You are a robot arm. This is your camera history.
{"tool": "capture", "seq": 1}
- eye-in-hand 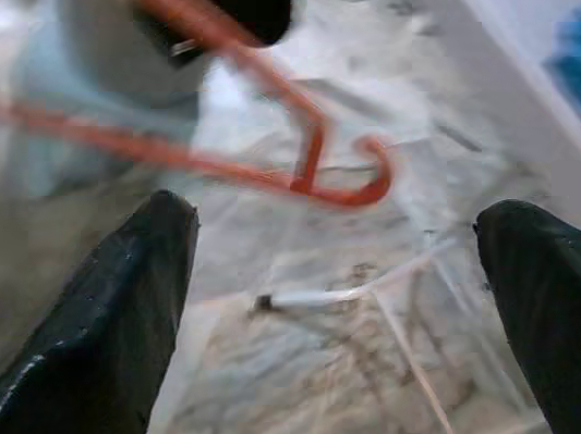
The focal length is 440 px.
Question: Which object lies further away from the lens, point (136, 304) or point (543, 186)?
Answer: point (543, 186)

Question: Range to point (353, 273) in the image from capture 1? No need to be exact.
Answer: 106 cm

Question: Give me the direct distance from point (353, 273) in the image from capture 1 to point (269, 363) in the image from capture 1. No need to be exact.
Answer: 31 cm

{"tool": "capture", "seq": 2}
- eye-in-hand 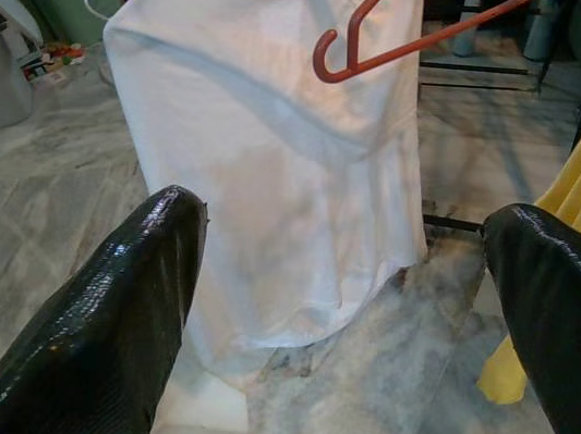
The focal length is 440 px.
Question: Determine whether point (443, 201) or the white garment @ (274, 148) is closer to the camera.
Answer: the white garment @ (274, 148)

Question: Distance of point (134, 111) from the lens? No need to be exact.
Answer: 42 cm

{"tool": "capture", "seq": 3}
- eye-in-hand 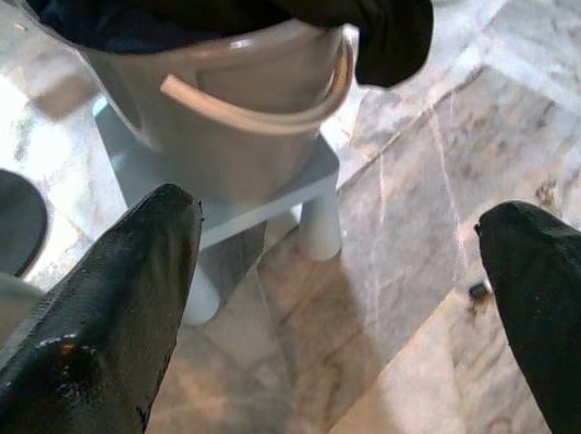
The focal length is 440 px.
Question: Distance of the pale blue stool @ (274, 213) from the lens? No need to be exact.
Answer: 60 cm

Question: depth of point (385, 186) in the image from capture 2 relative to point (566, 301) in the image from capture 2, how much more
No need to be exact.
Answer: 59 cm

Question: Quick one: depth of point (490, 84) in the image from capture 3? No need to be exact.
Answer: 98 cm

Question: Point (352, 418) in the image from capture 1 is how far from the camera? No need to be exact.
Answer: 88 cm

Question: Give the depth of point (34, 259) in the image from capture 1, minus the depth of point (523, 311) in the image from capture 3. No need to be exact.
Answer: 77 cm

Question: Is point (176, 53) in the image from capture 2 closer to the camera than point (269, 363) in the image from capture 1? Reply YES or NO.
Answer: YES

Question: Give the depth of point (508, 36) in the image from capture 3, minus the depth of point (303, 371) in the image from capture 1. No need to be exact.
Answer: 16 cm

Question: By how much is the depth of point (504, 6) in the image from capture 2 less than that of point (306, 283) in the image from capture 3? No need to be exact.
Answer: 44 cm

